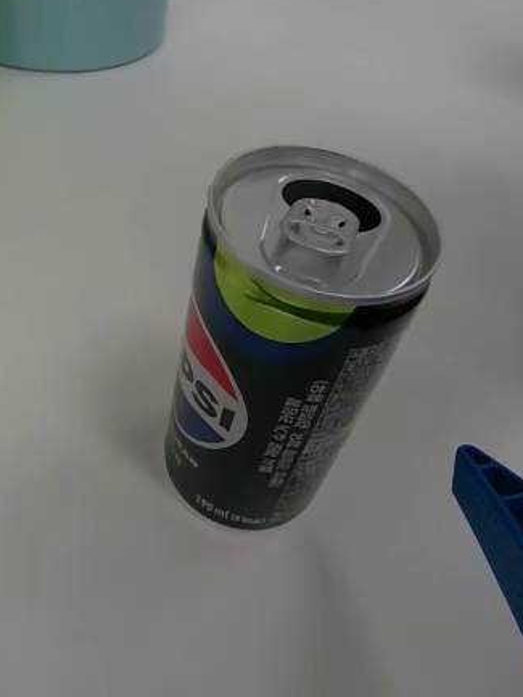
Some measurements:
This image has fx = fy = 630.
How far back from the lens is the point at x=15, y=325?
The camera is 229 mm from the point at x=15, y=325.
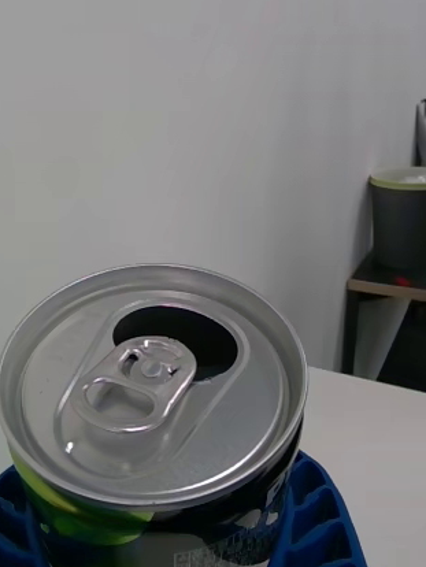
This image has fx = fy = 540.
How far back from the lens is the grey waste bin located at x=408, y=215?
The camera is 1448 mm from the grey waste bin located at x=408, y=215.
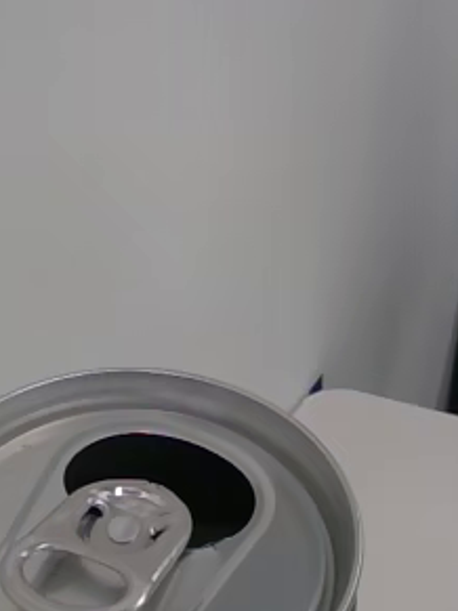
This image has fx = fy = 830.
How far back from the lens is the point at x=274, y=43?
The camera is 553 mm from the point at x=274, y=43.
